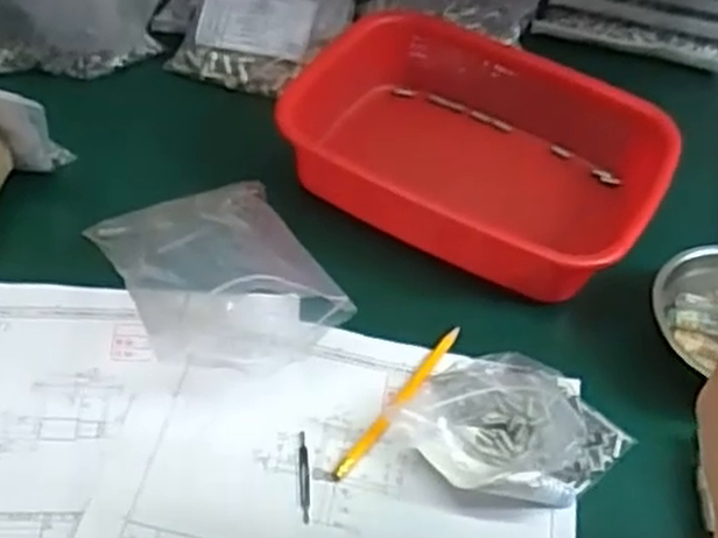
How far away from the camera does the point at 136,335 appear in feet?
2.02

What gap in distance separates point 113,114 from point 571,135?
0.39 m

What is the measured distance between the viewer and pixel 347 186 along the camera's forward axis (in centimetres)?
65.9

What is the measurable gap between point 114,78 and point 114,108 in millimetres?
32

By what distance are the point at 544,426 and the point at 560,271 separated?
4.40 inches

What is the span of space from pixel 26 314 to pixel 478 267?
1.079ft

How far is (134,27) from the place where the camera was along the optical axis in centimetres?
77.3

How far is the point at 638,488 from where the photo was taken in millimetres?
573

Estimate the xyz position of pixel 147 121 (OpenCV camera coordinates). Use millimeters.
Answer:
(-184, -128, 760)

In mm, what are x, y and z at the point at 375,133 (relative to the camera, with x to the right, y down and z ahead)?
(15, -123, 799)

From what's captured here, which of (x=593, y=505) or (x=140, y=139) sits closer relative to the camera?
(x=593, y=505)

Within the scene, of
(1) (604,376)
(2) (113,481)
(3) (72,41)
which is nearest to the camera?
(2) (113,481)

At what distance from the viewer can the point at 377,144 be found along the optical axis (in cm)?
80.0

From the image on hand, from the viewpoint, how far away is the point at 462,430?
580 mm

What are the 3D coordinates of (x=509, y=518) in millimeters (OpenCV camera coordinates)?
(95, 157, 555)

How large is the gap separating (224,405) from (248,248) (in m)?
0.12

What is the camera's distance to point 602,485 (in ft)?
1.90

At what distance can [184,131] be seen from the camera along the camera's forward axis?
0.76 m

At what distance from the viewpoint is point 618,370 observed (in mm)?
670

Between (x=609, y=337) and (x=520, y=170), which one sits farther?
(x=520, y=170)

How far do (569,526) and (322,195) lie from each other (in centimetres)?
30.2

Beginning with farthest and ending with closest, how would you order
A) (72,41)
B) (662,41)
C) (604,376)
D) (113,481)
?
(662,41), (72,41), (604,376), (113,481)

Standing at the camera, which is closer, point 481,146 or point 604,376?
point 604,376
